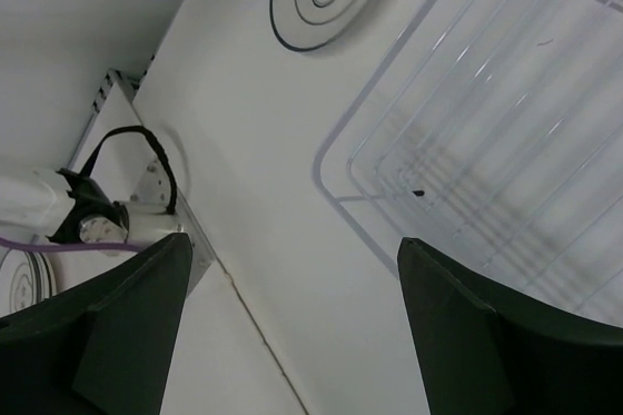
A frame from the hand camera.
What advance is still needed to bring the fingertips level with the dish rack @ x=490, y=144? A rough figure will do.
=> roughly 169 mm
Where does the plate @ x=315, y=5 sit, left or right, with respect to the gripper?
=> right
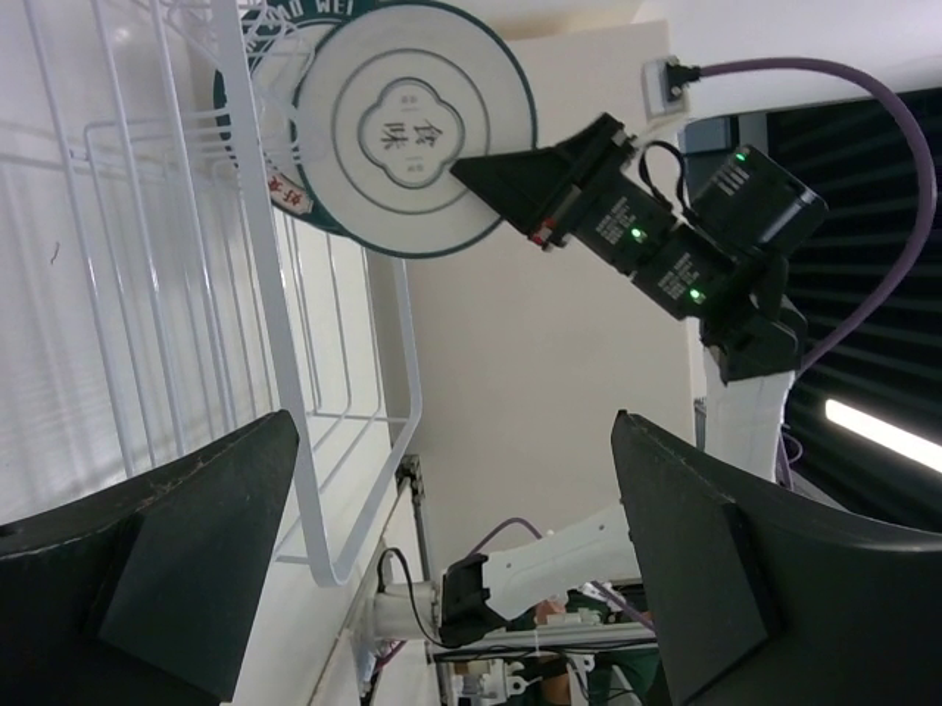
What advance is still needed to bring the fingertips level with the dish rack @ x=174, y=309? A rough figure will do.
=> roughly 173 mm
Where does the dish rack @ x=174, y=309 sit, left or right, with respect to the gripper?
=> left
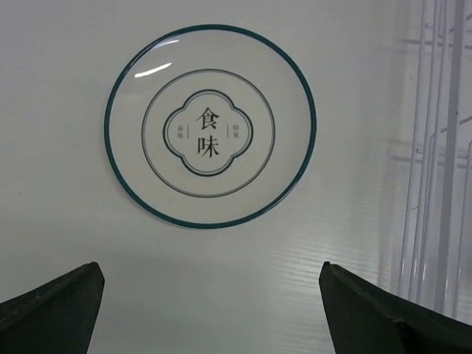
What advance is still needed to bring the fingertips level with the dish rack @ x=463, y=263? A rough figure will do.
=> roughly 93 mm
Where does the dish rack @ x=463, y=263 sit, left or right, with respect to the gripper?
=> right
